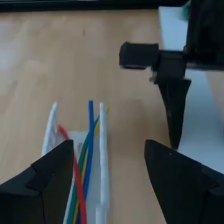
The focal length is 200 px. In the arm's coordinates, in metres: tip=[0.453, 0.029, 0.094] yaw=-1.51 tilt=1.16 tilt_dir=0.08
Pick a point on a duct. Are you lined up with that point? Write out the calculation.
Duct: at (101, 156)
Going straight down, the gripper lands at: (109, 211)
Offset right in the picture ≈ -0.005 m
Offset up in the picture ≈ 0.049 m
Picture right, in the arm's axes = (cos(yaw), sin(yaw)) = (cos(-1.51), sin(-1.51)) = (0.061, -0.998)
Picture up, in the arm's axes = (-sin(yaw), cos(yaw)) = (0.998, 0.061)
Move = offset right · picture right + offset up · picture up = -0.005 · (0.061, -0.998) + 0.049 · (0.998, 0.061) = (0.049, 0.008) m
Target = tip + move = (0.453, 0.029) + (0.049, 0.008) = (0.502, 0.037) m
Length of the move = √(0.049² + 0.008²) = 0.050 m
Lined up (within 0.02 m)? 0.050 ≥ 0.02, so no
